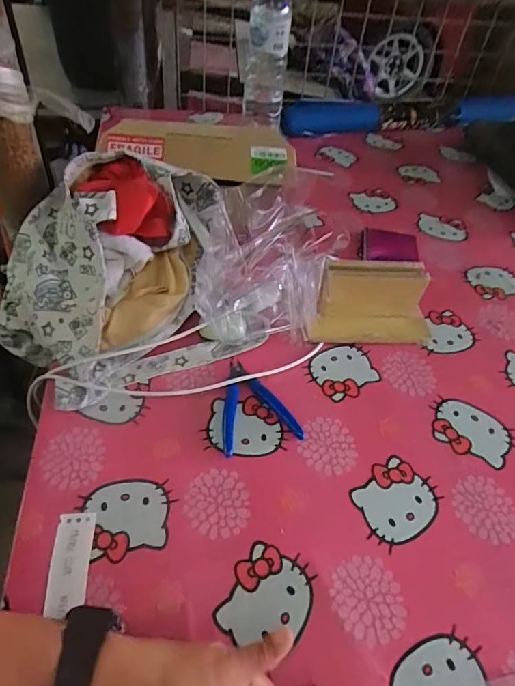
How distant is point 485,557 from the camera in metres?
0.423

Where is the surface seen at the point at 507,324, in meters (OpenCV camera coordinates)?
(0.336, -0.024, 0.640)

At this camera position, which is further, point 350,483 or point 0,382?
point 0,382

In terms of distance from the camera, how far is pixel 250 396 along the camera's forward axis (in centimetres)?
51.5

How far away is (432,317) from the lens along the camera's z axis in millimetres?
633

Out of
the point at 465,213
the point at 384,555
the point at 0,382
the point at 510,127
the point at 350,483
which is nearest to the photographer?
the point at 384,555

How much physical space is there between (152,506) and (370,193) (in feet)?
2.223

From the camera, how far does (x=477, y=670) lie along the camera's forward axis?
361 millimetres

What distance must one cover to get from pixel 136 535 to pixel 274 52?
834 millimetres

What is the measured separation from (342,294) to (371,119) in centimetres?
61.0

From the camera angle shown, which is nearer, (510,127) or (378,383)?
(378,383)

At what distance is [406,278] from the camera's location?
57.3 centimetres

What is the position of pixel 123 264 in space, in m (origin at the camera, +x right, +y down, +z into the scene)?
(-0.157, -0.091, 0.538)

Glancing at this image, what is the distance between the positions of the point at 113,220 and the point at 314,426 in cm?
31.6

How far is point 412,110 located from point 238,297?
717 millimetres

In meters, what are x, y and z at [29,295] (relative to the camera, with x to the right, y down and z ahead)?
(-0.252, -0.052, 0.502)

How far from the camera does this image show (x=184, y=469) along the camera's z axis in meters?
0.452

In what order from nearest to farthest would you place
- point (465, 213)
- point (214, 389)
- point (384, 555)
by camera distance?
point (384, 555) < point (214, 389) < point (465, 213)

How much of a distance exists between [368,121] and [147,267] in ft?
2.239

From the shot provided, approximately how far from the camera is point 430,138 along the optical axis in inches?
39.73

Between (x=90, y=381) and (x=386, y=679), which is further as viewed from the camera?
(x=90, y=381)

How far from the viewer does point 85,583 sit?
1.224ft

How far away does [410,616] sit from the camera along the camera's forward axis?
0.382 metres
